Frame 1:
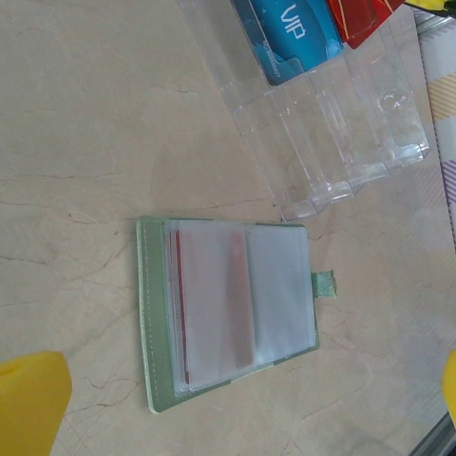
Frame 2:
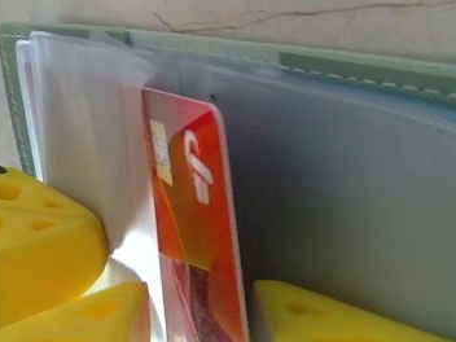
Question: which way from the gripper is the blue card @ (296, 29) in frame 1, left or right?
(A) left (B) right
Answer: B

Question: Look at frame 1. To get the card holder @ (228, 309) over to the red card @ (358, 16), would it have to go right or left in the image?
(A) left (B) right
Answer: B

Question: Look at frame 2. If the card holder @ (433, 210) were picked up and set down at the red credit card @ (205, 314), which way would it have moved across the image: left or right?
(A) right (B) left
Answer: B

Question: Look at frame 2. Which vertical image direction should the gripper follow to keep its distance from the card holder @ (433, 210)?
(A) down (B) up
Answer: A

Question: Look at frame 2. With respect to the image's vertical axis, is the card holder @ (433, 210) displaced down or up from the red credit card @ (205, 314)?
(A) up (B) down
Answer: A

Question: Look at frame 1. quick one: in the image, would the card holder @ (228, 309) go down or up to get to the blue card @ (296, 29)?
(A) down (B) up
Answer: B

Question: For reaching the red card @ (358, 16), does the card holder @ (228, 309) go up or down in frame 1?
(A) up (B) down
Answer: A

